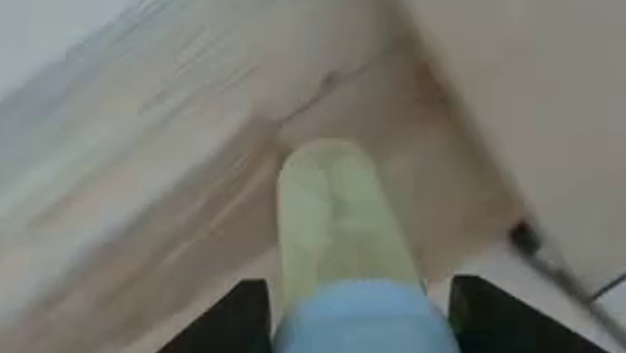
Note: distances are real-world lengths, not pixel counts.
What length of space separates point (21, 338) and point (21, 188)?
0.166ft

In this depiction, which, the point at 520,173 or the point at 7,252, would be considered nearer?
the point at 520,173

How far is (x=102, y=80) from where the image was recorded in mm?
220

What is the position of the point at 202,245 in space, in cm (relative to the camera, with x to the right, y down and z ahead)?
(-3.6, 2.2, 23.6)

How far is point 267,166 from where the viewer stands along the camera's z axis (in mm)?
233

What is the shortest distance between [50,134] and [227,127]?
54 mm

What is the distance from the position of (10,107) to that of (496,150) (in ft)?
0.468

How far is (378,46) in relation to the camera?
0.753 feet

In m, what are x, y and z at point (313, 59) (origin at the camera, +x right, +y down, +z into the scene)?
(0.000, -0.036, 0.228)

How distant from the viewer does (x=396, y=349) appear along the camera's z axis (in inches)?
3.65

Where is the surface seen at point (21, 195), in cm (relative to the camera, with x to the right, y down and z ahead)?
(-9.1, 0.6, 22.5)

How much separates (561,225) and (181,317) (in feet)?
0.403

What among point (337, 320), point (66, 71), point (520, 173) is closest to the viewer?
point (337, 320)

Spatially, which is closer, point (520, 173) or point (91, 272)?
point (520, 173)

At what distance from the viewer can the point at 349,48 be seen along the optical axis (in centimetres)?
22.8

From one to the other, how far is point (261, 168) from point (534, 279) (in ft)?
0.338

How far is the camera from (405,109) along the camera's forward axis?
0.772 feet

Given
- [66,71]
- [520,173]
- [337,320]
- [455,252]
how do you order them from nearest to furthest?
[337,320] → [520,173] → [66,71] → [455,252]

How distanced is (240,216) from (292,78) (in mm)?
47

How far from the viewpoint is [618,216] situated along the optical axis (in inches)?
8.01

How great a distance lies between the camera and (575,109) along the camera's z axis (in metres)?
0.195

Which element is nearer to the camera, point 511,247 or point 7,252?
point 7,252

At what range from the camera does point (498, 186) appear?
246 mm
